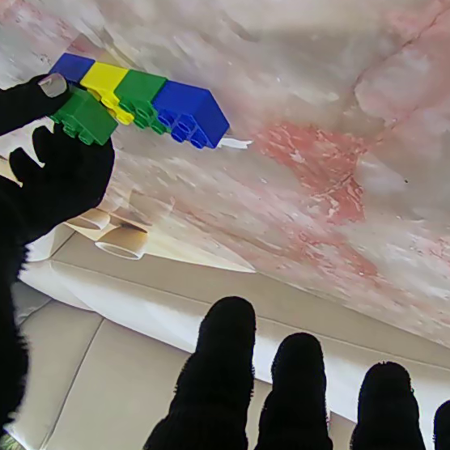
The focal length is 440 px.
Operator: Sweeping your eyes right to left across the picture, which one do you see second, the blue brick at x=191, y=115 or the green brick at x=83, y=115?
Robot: the green brick
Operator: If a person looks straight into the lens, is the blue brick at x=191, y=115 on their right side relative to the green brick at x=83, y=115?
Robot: no
